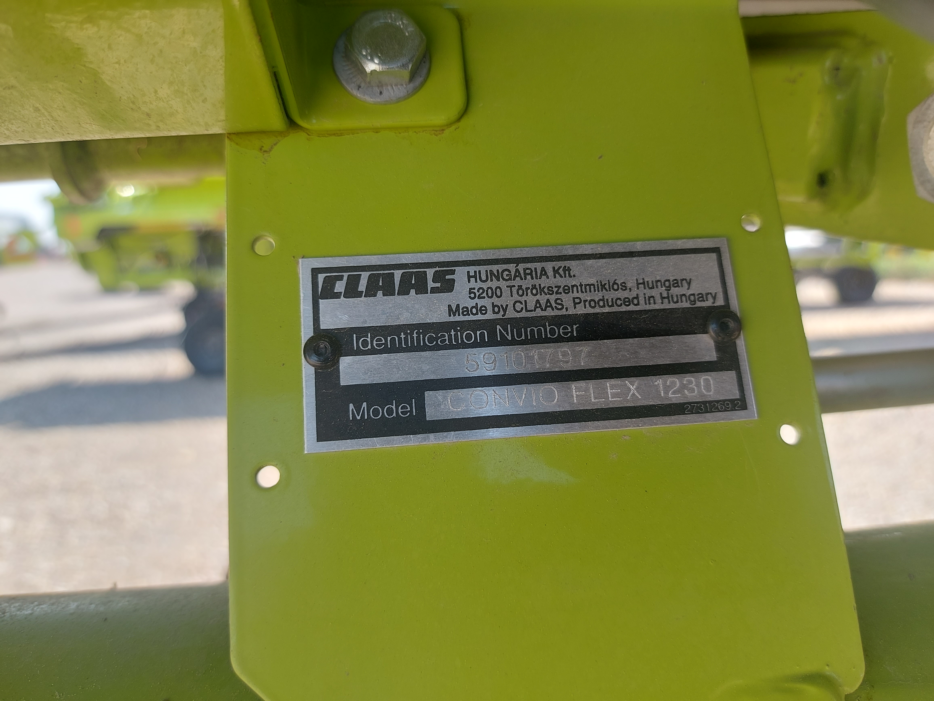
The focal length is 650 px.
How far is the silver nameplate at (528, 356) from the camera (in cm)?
14.8
